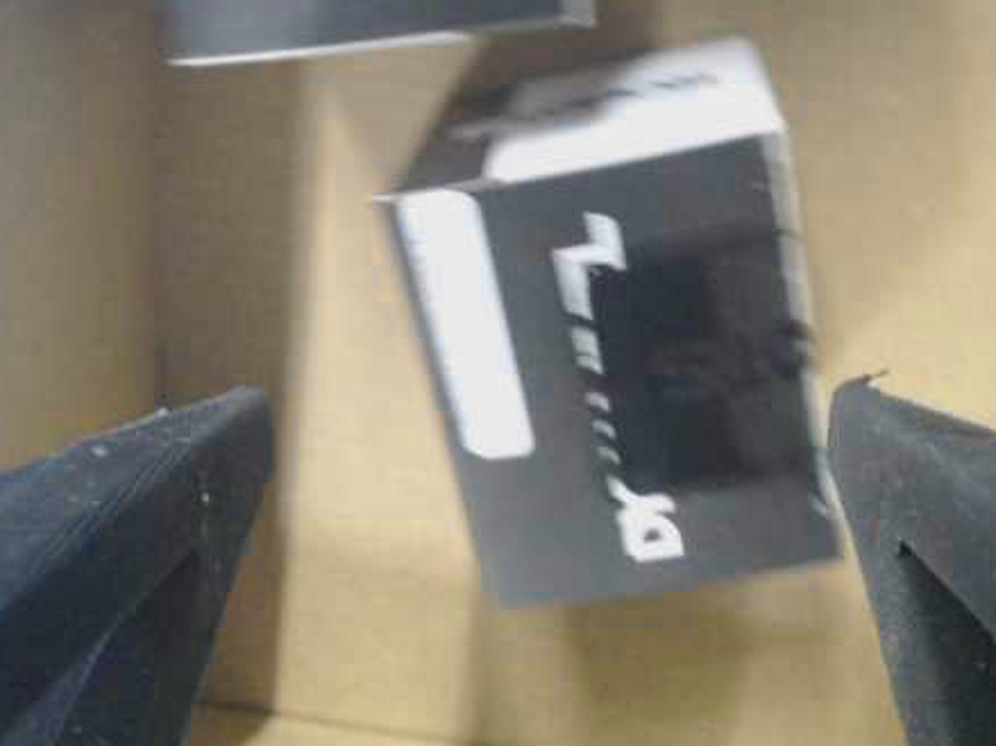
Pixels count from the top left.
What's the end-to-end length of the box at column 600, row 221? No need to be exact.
8 centimeters
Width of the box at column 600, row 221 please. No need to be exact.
5 centimeters
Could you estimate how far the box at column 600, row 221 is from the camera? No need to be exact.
17 centimeters
